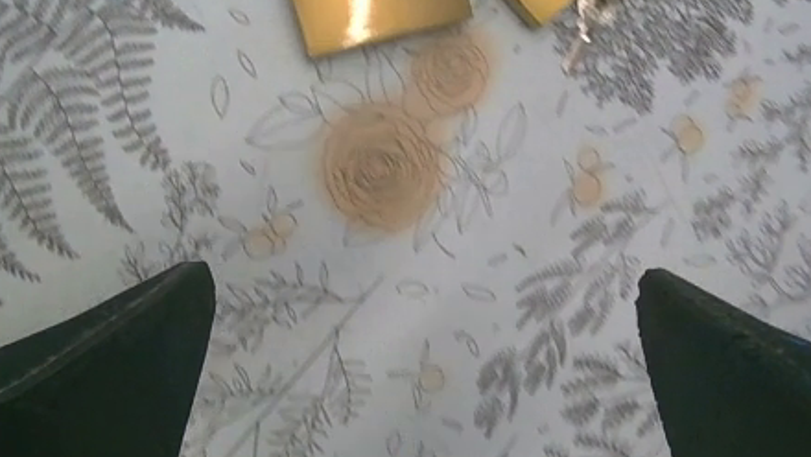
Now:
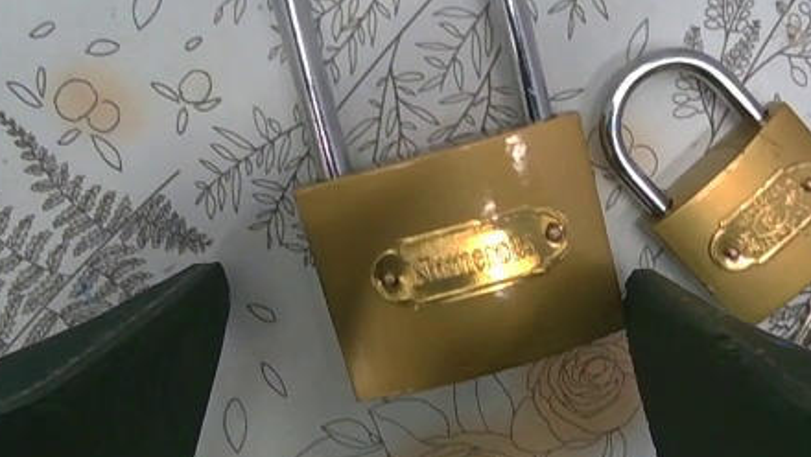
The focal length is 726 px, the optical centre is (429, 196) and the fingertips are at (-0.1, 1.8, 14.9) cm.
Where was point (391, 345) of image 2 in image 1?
[331, 17]
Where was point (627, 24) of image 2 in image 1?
out of view
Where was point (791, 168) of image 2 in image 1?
out of view
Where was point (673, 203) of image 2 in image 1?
out of view
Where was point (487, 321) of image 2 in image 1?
[389, 4]
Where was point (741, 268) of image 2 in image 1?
out of view
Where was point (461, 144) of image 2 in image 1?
out of view
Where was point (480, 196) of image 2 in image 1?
out of view
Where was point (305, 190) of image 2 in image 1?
out of view
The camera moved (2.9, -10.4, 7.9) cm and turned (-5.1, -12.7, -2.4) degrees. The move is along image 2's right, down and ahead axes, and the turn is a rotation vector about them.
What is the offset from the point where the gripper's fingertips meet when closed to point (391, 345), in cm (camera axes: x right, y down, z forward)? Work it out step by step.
Same point in image 1: (331, 17)
Lens distortion: small
Without the rotation = (331, 17) rotated by (5.1, 12.7, 2.4) degrees = (501, -53)
Parallax in y = -53 − 345 = -398 px
Pixels from centre = -53 − 196 = -249 px
Depth = (focal length × move down − pixels from centre × move ahead) / parallax = (726 × (-10.4) − (-249) × 7.9) / (-398) = (-7550.4 − (-1967.1)) / (-398) = -5583.3 / (-398) = 14.0 cm
Right of the camera = (x − centre x) × depth / focal length = (391 − 429) × 14.0 / 726 = -0.7 cm
Down from the camera = (y − centre y) × depth / focal length = (345 − 196) × 14.0 / 726 = 2.9 cm
Offset = (right, down, depth) − fingertips = (-0.7, 2.9, 14.0) − (-0.1, 1.8, 14.9) = (-0.6, 1.1, -0.9) cm
Between the fingers? yes
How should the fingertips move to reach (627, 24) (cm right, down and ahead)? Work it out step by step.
Same point in image 1: out of view, so can't triangulate
Estimated depth ≈ 14.7 cm
Right of the camera = (x − centre x) × depth / focal length = (627 − 429) × 14.7 / 726 = 4.0 cm
Down from the camera = (y − centre y) × depth / focal length = (24 − 196) × 14.7 / 726 = -3.5 cm
Offset = (right, down, depth) − fingertips = (4.0, -3.5, 14.7) − (-0.1, 1.8, 14.9) = (4.1, -5.3, -0.2) cm
Between the fingers? no
